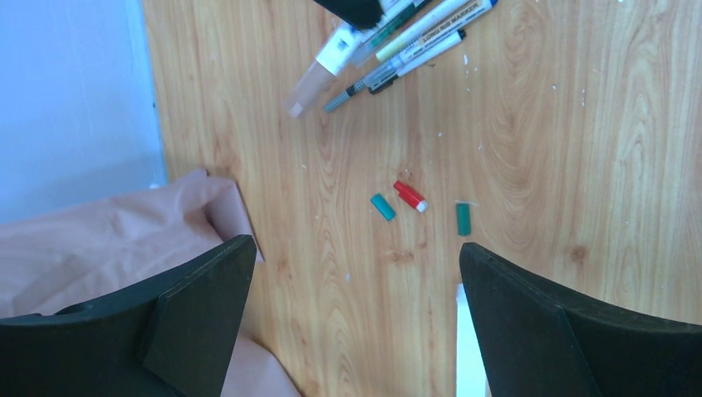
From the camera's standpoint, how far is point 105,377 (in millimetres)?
64

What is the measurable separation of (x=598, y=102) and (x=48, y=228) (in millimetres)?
517

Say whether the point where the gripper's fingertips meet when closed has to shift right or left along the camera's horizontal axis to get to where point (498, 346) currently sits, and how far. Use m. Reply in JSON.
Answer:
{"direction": "right", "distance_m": 0.044}

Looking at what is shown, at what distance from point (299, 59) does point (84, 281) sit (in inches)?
13.44

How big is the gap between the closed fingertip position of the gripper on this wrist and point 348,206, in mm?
269

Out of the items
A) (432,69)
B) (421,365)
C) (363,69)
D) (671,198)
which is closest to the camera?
(671,198)

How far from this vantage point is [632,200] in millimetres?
279

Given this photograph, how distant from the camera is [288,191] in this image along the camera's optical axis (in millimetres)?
462

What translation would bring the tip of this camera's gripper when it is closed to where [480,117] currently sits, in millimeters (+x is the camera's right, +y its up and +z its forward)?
(113, 96, 176)

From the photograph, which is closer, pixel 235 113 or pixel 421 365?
pixel 421 365

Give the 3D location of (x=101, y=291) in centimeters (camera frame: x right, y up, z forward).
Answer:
(-28.5, -10.0, 39.4)

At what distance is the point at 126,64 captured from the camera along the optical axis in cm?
56.3

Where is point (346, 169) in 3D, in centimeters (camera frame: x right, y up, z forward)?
(-1.2, 3.7, 41.1)

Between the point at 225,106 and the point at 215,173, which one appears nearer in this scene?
the point at 225,106

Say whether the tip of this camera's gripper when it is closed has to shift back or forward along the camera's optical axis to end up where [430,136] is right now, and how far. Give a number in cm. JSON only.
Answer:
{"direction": "forward", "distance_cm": 20.3}

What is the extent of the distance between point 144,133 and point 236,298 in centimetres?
58.0

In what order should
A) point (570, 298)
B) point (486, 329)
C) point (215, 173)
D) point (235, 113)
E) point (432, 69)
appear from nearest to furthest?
point (570, 298) → point (486, 329) → point (432, 69) → point (235, 113) → point (215, 173)

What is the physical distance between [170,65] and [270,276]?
1.155 ft

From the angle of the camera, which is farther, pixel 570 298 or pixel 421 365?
pixel 421 365

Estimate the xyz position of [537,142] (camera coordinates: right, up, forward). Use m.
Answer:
(0.155, 0.051, 0.305)

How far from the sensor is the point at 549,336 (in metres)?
0.079

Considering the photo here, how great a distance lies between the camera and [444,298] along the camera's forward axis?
0.378 meters

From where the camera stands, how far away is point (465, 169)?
341mm

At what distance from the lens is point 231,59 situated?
470 mm

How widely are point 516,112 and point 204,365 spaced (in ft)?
0.993

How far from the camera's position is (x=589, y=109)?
0.924 ft

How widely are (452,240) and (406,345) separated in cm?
14.4
